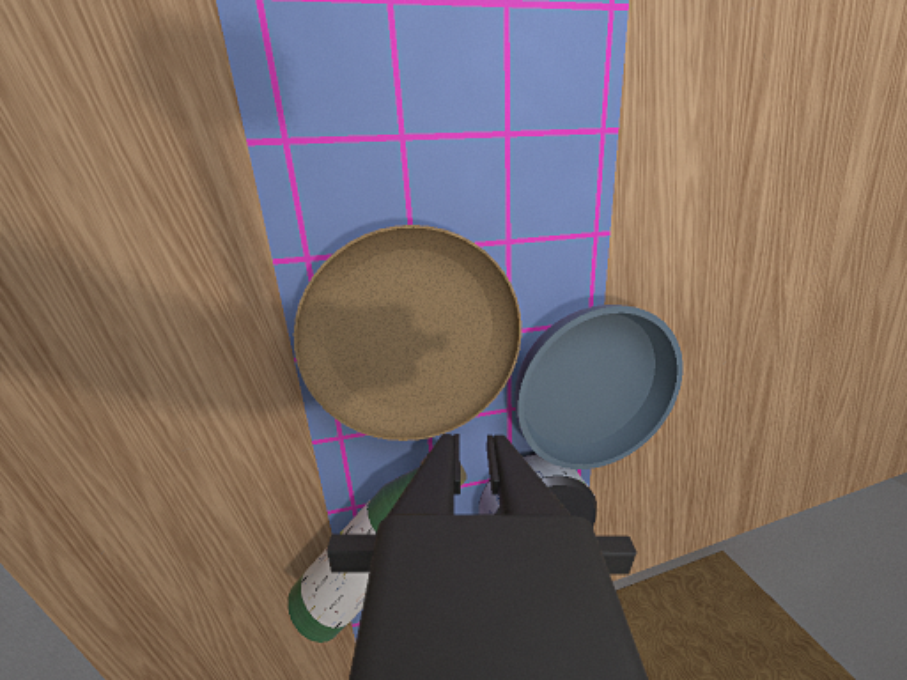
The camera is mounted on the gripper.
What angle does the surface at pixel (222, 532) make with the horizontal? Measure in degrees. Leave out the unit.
0
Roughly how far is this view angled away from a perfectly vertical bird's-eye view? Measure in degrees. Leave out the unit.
23
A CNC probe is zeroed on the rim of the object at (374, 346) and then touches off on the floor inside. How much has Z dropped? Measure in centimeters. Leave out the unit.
1.5
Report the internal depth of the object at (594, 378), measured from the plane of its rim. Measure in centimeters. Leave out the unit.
1.7
